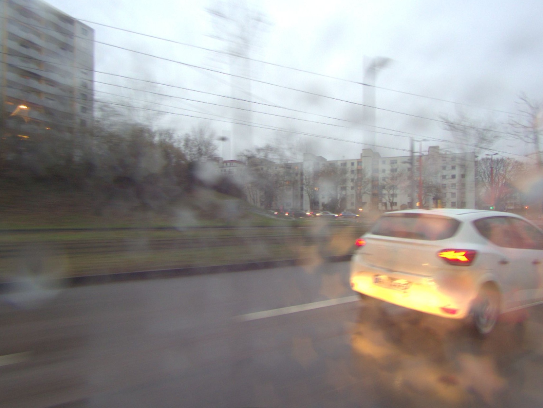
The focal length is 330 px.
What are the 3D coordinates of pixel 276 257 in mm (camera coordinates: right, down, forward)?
(126, 1348, 8754)

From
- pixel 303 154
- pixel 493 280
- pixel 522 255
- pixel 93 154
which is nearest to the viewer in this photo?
pixel 493 280

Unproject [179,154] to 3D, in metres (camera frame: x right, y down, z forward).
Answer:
(-13.36, -6.92, 47.69)

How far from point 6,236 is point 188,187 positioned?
2906 cm

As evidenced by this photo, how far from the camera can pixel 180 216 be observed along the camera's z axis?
33.2 meters

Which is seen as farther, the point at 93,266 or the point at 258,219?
the point at 258,219

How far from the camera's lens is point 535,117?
20.1 metres

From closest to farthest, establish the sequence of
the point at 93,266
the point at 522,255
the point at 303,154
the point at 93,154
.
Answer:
the point at 522,255 → the point at 93,266 → the point at 303,154 → the point at 93,154

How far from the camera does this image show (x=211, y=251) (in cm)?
941

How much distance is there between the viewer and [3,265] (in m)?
6.81

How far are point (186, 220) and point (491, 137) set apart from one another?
25391mm

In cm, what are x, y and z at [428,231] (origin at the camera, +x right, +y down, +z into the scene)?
(173, 29, 379)

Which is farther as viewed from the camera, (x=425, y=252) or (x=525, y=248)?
(x=525, y=248)

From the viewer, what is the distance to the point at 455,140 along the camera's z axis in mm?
14919

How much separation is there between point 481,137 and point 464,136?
0.70 m

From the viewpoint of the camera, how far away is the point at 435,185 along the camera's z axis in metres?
36.3

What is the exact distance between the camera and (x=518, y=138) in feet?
65.2

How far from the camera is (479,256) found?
3.94 metres

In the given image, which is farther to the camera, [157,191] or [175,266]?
[157,191]

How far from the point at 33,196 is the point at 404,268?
33578mm

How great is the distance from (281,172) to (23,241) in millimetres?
48724

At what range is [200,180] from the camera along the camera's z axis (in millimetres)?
47415

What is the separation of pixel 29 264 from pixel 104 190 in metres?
28.7
